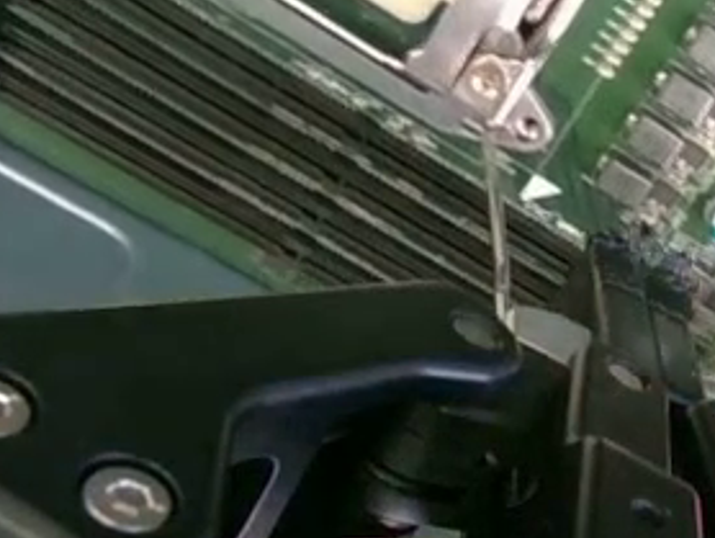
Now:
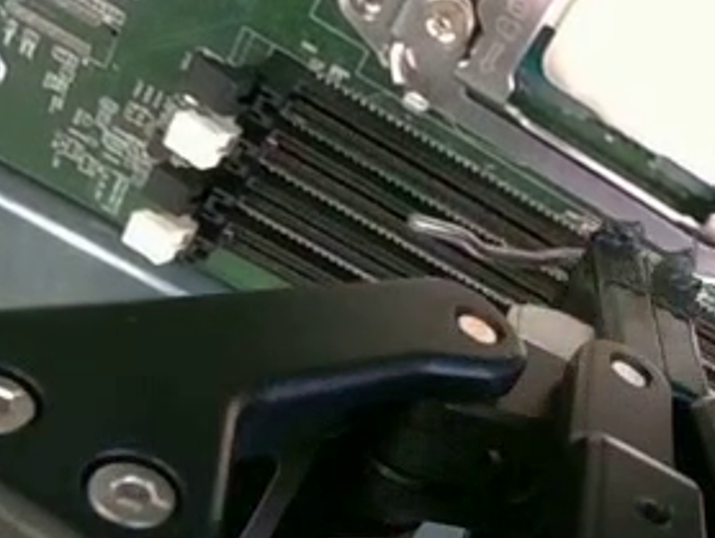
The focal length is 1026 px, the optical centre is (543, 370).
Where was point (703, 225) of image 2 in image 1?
[405, 64]
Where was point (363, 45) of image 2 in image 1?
out of view
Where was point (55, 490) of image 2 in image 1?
on the gripper
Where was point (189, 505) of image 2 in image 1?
on the gripper
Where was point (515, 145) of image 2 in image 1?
out of view
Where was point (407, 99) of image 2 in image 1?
out of view
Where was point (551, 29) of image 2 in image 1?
out of view
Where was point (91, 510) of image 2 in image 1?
on the gripper
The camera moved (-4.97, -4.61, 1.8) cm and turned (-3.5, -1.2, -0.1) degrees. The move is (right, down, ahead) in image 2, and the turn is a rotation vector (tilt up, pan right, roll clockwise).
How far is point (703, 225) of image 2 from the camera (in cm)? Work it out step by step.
Match in image 1: (405, 64)
Lens distortion: small
With the camera's turn undone = (405, 64) rotated by (3.5, 1.2, 0.1) degrees = (425, -5)
Shift in x = 425 - 703 = -278 px
Pixels from centre = 425 - 543 = -118 px
Depth = (focal length * move right - pixels from centre * move ahead) / shift = (1026 * (-4.97) - (-118) * 1.8) / (-278) = (-5099.22 - (-212.4)) / (-278) = -4886.82 / (-278) = 17.6 cm
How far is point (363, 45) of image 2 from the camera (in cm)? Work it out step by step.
Match in image 1: out of view, so can't triangulate
Estimated depth ~ 16.8 cm
